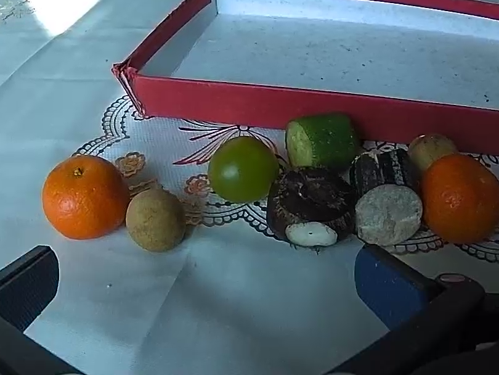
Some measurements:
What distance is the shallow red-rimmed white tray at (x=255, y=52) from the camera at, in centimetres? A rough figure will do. 36 cm
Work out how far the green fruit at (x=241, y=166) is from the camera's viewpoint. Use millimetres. 218 mm
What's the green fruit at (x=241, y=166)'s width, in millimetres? 32 mm
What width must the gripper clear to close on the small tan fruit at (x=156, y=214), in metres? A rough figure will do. 0.03 m
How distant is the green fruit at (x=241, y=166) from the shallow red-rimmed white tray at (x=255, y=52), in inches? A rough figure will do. 7 in
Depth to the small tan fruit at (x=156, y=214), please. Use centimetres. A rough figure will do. 20 cm
